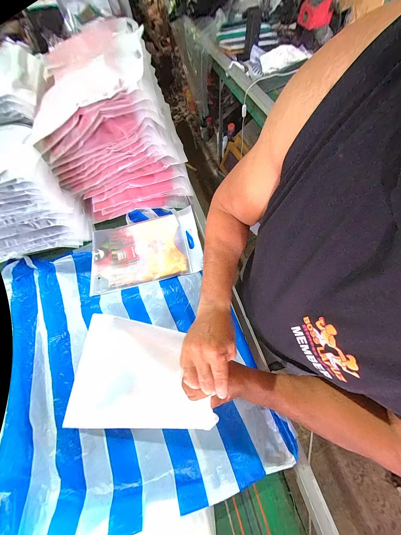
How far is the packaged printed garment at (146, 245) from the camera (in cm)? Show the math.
Edge pixels: (91, 261), (198, 236)
Physical size ≈ 36.9 cm
Size in pixels = √((198 - 91)² + (261 - 236)²) = 110 px
Focal length ≈ 180 px
Distance = focal length · physical size / size in pixels = 180 · 36.9 / 110 = 60.4 cm
